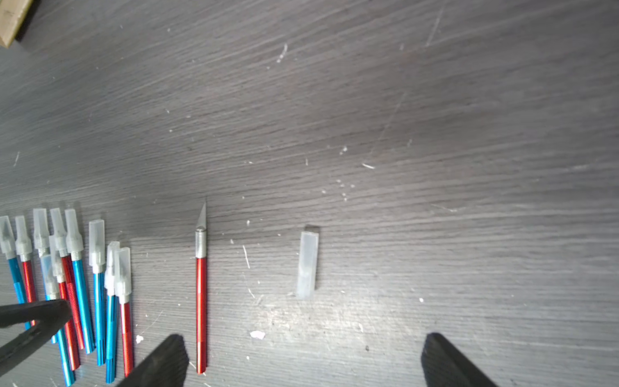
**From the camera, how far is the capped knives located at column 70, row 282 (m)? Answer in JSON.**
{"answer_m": 0.283}

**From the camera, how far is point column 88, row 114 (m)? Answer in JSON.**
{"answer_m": 0.264}

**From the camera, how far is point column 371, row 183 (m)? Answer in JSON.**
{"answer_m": 0.169}

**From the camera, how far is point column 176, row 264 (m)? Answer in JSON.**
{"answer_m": 0.244}

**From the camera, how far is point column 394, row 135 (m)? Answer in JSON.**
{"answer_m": 0.160}

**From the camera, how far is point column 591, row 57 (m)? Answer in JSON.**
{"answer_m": 0.124}

